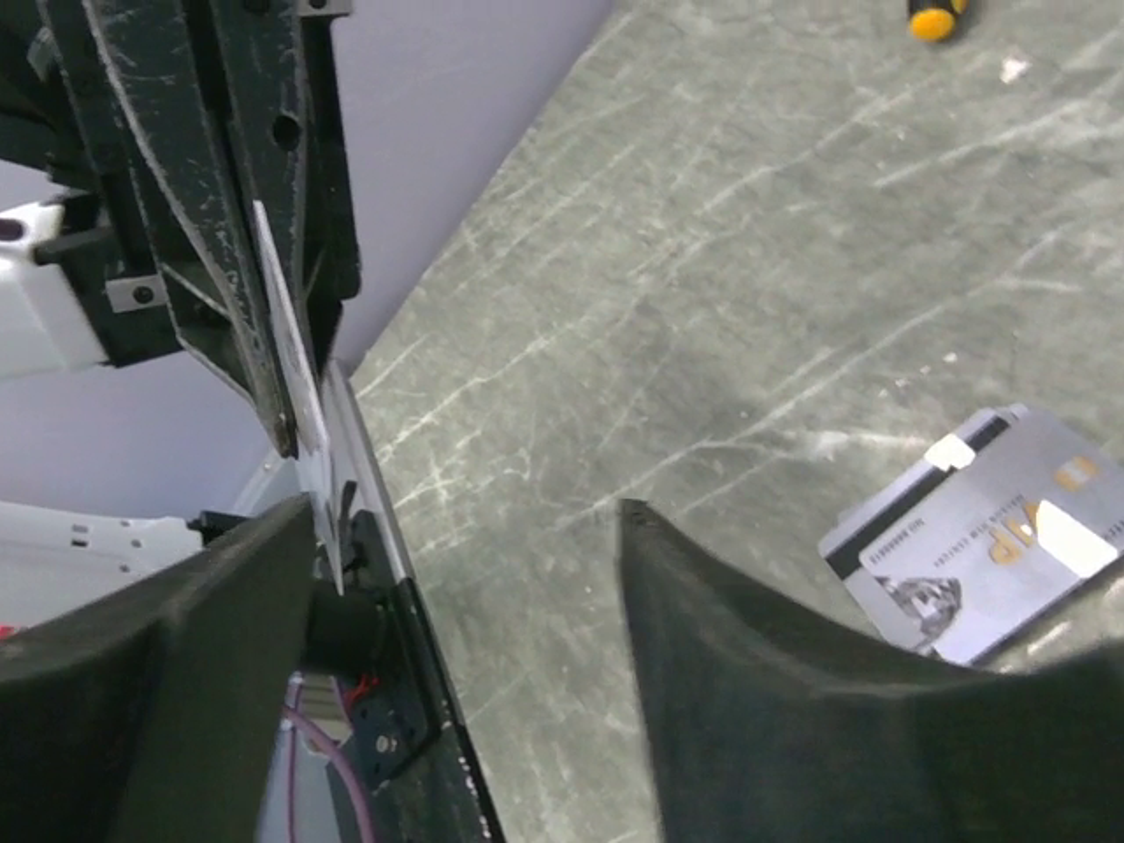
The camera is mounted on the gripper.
The silver VIP card at column 1001, row 522 is roughly 6.8 centimeters across.
Judging from the image, the silver VIP card at column 1001, row 522 is about 9.6 centimeters long.
From the viewpoint of this photo, the silver VIP card at column 1001, row 522 is 27.2 centimeters away.
